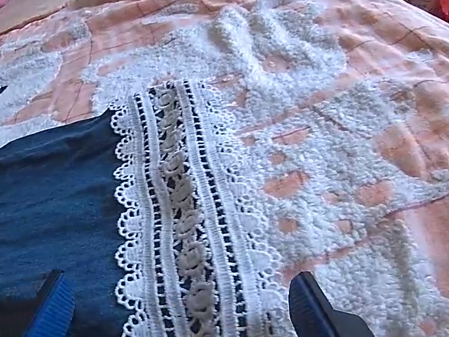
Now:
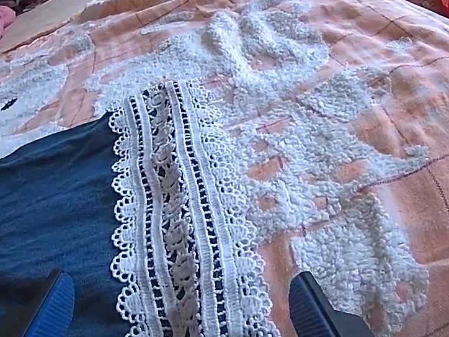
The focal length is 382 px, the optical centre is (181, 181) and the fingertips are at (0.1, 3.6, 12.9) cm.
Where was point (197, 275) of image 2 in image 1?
[216, 308]
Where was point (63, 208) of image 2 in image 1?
[58, 217]
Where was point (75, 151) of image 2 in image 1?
[72, 152]
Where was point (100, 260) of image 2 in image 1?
[102, 283]
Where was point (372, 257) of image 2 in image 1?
[399, 290]
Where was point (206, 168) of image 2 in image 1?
[223, 183]
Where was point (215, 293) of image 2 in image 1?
[238, 331]
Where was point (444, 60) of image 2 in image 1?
out of view
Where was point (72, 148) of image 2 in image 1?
[69, 147]
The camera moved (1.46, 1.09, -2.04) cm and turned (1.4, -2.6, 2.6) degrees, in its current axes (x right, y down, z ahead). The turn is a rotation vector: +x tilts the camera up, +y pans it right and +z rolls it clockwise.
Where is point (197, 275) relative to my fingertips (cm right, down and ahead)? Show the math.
Same point in image 1: (216, 308)
Lens distortion: small
Without the rotation = (216, 308) rotated by (-1.4, 2.6, -2.6) degrees = (240, 317)
Shift in x = 240 - 197 = 43 px
Pixels from centre = 240 - 181 = 59 px
Depth = (focal length × move right - pixels from centre × move ahead) / shift = (382 × 1.46 - 59 × (-2.04)) / 43 = (557.72 - (-120.36)) / 43 = 678.08 / 43 = 15.8 cm
Right of the camera = (x - centre x) × depth / focal length = (197 - 181) × 15.8 / 382 = 0.7 cm
Down from the camera = (y - centre y) × depth / focal length = (275 - 181) × 15.8 / 382 = 3.9 cm
From the fingertips = (right, down, depth) - fingertips = (0.7, 3.9, 15.8) - (0.1, 3.6, 12.9) = (0.6, 0.3, 2.9) cm
Between the fingers? no
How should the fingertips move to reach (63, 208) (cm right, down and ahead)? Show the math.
Same point in image 1: (58, 217)
Lens distortion: small
Without the rotation = (58, 217) rotated by (-1.4, 2.6, -2.6) degrees = (78, 231)
Shift in y = 231 - 208 = 23 px
Pixels from centre = 231 - 181 = 50 px
Depth = (focal length × move down - pixels from centre × move ahead) / shift = (382 × 1.09 - 50 × (-2.04)) / 23 = (416.38 - (-102)) / 23 = 518.38 / 23 = 22.5 cm
Right of the camera ≈ -7.2 cm
Down from the camera ≈ 1.7 cm
From the fingertips = (right, down, depth) - fingertips = (-7.2, 1.7, 22.5) - (0.1, 3.6, 12.9) = (-7.3, -1.9, 9.6) cm
Between the fingers? no
